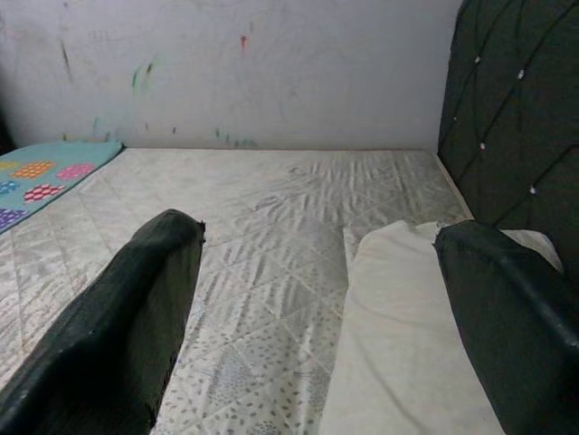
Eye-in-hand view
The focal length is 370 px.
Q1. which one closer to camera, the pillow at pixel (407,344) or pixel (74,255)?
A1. The pillow at pixel (407,344) is the nearer one.

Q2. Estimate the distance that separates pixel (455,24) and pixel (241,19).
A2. About 63.9cm apart.

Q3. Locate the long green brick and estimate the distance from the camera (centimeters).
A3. There isn't a long green brick in this view.

